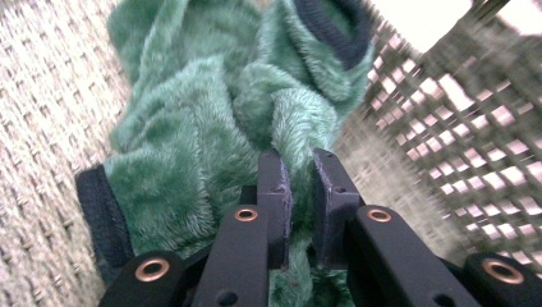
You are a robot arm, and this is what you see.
(1) Guess how far pixel (384, 22) is from the lens.
A. 0.27 m
B. 0.04 m
C. 0.14 m
D. 0.07 m
Solution: C
(2) Which has the lower depth value, pixel (187, 138) or pixel (459, 201)?
A. pixel (187, 138)
B. pixel (459, 201)
Solution: A
(3) I'm trying to figure out if the green fleece garment seen at (211, 128) or pixel (416, 111) is closer to the camera. Which?
A. the green fleece garment seen at (211, 128)
B. pixel (416, 111)
Solution: A
(4) Check whether the distance from the camera to pixel (407, 211) is below 0.39 m.
A. No
B. Yes
Solution: B
(5) Pixel (53, 271): how much farther than pixel (445, 88)?
A. 0.01 m
B. 0.04 m
C. 0.02 m
Solution: C
(6) Distance from pixel (459, 201) to the green fleece garment seen at (211, 128)?
A. 0.69 m
B. 0.25 m
C. 0.41 m
D. 0.15 m
Solution: D
